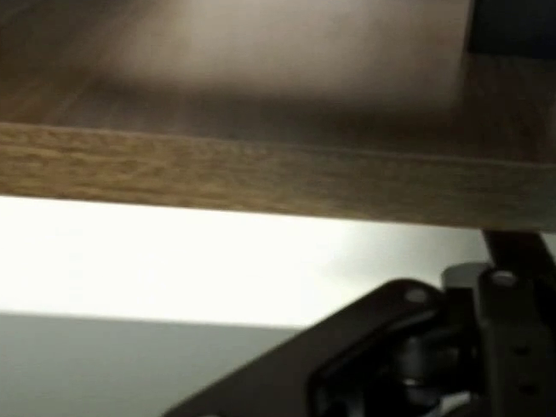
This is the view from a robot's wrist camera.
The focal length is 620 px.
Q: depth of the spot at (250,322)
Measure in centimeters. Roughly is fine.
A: About 31 cm from the camera.
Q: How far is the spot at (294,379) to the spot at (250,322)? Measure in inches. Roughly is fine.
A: It comes to 8 in.
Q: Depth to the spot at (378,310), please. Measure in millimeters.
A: The spot at (378,310) sits about 114 mm away.
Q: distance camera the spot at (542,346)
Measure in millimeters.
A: 93 mm, roughly.
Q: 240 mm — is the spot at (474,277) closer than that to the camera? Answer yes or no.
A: yes
